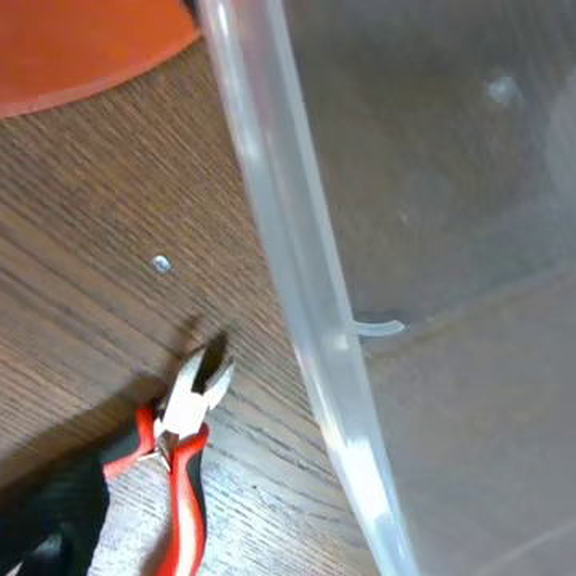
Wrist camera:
The pliers located at 165,432 lies roughly 9.4 centimetres from the fingertips.
